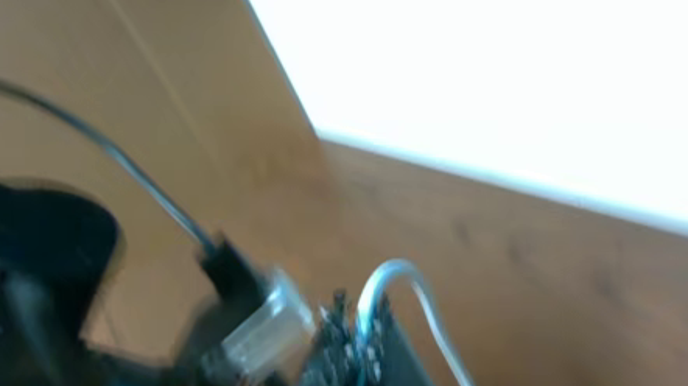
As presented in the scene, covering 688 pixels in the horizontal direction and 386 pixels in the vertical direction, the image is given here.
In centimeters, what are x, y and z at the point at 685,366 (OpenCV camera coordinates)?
(28.6, 14.5, 42.5)

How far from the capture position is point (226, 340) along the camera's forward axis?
239 millimetres

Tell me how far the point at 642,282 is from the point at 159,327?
2.111 feet

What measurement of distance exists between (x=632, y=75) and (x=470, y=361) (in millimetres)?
311

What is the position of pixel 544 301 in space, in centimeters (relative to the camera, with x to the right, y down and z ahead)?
(21.0, 11.3, 53.2)

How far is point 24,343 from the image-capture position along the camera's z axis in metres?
0.20

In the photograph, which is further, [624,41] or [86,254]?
[624,41]

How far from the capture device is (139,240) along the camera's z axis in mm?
966

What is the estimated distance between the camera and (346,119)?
37.65 inches

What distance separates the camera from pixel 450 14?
1.889ft

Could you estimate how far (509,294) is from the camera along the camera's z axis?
556 millimetres

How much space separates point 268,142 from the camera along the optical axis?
1.05m

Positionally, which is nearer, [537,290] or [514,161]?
[537,290]

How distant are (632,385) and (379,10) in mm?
518

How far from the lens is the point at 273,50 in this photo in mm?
987

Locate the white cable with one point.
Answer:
(396, 268)

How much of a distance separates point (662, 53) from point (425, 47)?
29.3cm

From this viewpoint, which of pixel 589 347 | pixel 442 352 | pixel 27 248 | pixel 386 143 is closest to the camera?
pixel 27 248
